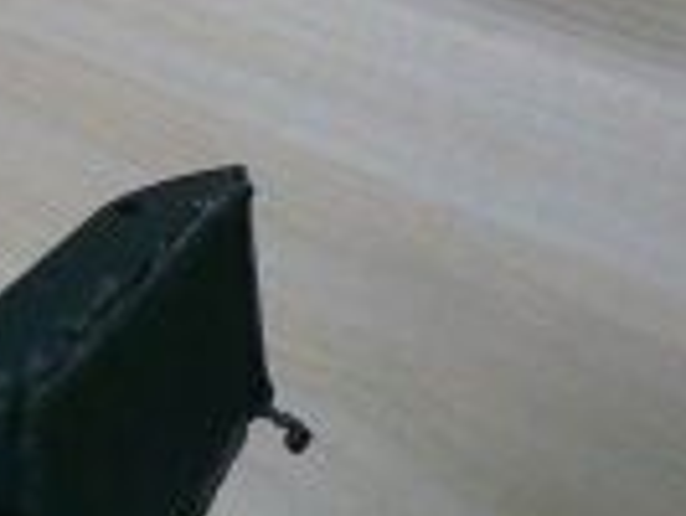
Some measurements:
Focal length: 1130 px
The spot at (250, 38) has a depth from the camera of 178 millimetres.
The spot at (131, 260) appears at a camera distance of 83 millimetres.
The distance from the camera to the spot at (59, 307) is 78 millimetres.
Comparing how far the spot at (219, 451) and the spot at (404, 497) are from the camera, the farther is the spot at (404, 497).
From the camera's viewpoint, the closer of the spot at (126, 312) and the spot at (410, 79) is the spot at (126, 312).
